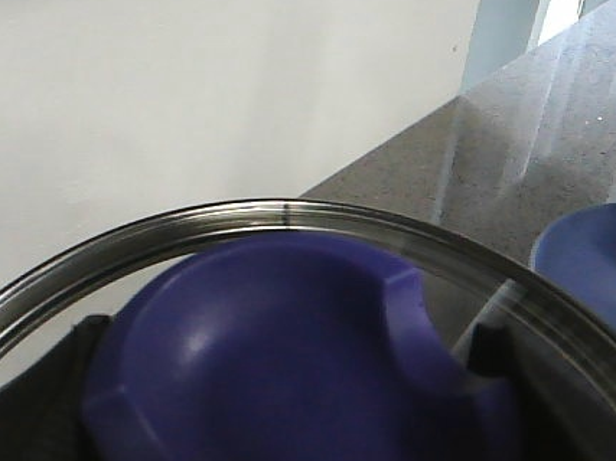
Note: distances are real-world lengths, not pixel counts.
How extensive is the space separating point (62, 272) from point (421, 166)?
521mm

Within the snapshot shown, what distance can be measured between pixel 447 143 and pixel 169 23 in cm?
36.8

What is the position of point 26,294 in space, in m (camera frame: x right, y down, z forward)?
(-0.063, 0.014, 0.160)

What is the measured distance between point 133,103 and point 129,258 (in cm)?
25.1

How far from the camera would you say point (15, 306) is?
0.16 meters

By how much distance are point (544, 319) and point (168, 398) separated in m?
0.11

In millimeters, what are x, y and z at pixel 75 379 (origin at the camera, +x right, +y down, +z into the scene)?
(-30, 19, 93)

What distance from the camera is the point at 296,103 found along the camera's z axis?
533mm

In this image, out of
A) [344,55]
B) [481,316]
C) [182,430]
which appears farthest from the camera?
[344,55]

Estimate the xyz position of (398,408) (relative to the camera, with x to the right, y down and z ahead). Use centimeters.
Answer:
(1.2, 2.3, 9.7)

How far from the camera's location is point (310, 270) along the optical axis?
0.11m

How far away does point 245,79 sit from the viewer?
0.47m

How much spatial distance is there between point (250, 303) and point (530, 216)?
540mm

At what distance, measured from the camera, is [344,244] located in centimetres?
10.9

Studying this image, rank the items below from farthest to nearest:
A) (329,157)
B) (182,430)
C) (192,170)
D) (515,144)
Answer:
(515,144), (329,157), (192,170), (182,430)

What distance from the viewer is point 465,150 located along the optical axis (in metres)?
0.69

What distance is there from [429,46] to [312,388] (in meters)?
0.61

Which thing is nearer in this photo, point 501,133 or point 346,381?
point 346,381

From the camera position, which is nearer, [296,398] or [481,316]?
[296,398]

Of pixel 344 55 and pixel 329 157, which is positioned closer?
pixel 344 55

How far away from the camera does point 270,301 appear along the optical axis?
106 millimetres

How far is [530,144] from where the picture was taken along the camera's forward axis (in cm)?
70.2

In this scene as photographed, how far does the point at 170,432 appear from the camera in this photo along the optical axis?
93 millimetres
